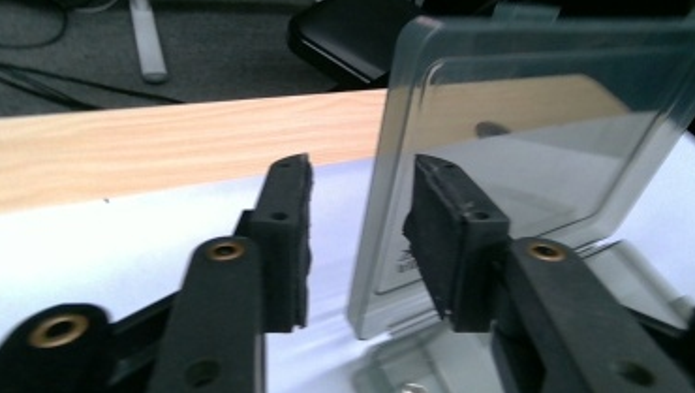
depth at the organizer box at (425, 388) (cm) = 21
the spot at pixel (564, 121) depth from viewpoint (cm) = 18
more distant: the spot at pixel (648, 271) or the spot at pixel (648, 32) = spot at pixel (648, 271)
